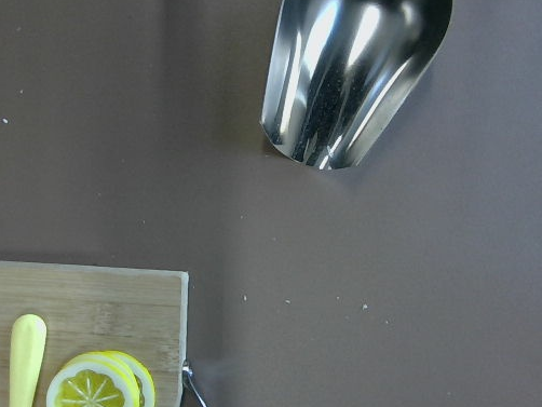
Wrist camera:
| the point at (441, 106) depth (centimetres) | 33.0 |
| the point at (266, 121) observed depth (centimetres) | 31.5 |
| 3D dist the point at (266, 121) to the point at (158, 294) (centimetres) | 13.3 |
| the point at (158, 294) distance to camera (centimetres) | 32.8 |
